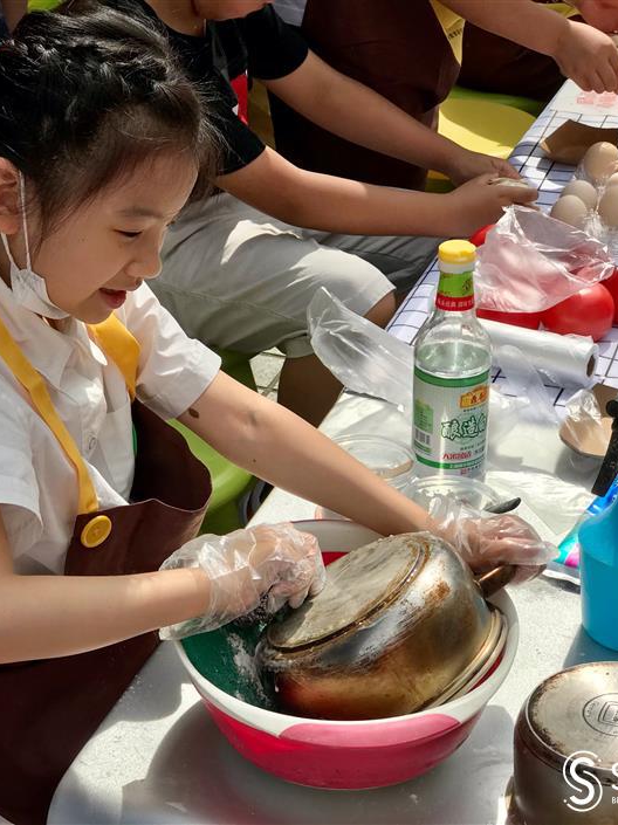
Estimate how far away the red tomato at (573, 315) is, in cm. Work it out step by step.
Opposite edges: (541, 314), (614, 314)
Physical size ≈ 10.6 cm
Apparent size = 614 − 541 = 73 px
Focal length ≈ 1180 px
Depth = focal length × physical size ÷ apparent size = 1180 × 10.6 ÷ 73 = 171.3 cm
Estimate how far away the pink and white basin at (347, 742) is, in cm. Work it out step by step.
Opposite edges: (504, 591), (316, 788)
Physical size ≈ 22.2 cm
Apparent size = √((504 − 316)² + (788 − 591)²) = 272 px
Depth = focal length × physical size ÷ apparent size = 1180 × 22.2 ÷ 272 = 96.3 cm
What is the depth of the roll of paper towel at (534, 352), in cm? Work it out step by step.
Opposite edges: (490, 343), (597, 362)
Physical size ≈ 14.6 cm
Apparent size = √((597 − 490)² + (362 − 343)²) = 109 px
Depth = focal length × physical size ÷ apparent size = 1180 × 14.6 ÷ 109 = 158.1 cm
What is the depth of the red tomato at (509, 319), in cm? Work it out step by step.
Opposite edges: (476, 314), (541, 319)
Physical size ≈ 9.7 cm
Apparent size = √((541 − 476)² + (319 − 314)²) = 65 px
Depth = focal length × physical size ÷ apparent size = 1180 × 9.7 ÷ 65 = 176.1 cm
